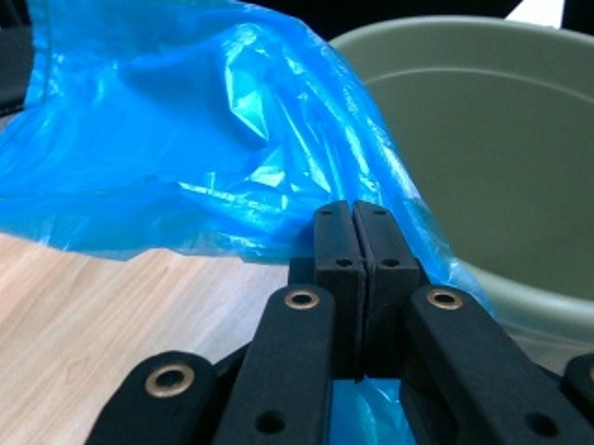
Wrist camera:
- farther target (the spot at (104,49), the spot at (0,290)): the spot at (0,290)
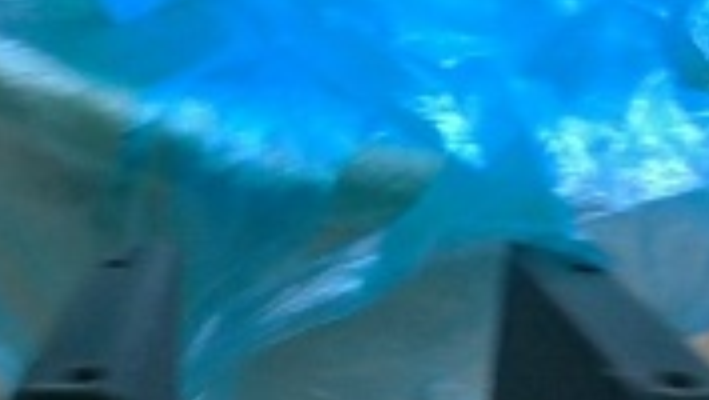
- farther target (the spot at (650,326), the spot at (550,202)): the spot at (550,202)
